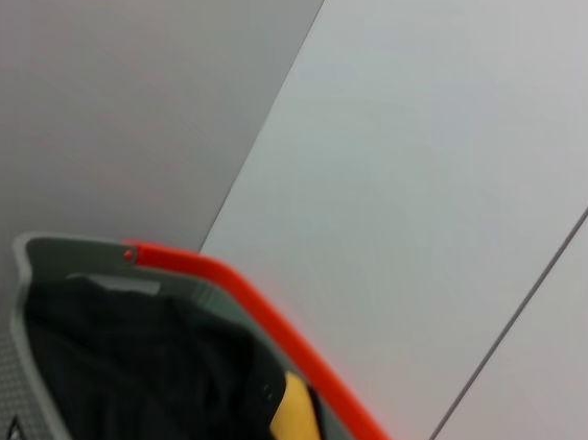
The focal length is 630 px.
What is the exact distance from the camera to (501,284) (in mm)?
507

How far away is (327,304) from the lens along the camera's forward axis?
634mm

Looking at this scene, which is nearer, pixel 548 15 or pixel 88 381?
pixel 88 381

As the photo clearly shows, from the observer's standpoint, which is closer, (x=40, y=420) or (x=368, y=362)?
(x=40, y=420)

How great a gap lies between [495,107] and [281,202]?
262 mm

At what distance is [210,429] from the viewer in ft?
1.44

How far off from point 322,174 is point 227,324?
0.25 metres

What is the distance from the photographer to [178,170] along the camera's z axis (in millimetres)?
732

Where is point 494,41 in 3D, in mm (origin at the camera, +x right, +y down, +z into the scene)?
(176, -157, 559)

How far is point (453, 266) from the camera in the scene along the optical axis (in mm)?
539

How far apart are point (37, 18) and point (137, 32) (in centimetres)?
9.2

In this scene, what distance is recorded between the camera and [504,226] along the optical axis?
515 millimetres

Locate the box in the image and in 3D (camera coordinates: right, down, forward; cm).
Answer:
[5, 398], at (-22.4, 13.9, 49.8)

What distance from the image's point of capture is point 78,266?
1.933 feet

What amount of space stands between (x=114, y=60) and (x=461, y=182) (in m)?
0.36

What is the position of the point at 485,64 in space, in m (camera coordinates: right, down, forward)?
(0.169, -0.138, 0.562)

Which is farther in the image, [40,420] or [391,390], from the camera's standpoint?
[391,390]

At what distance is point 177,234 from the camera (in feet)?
2.53
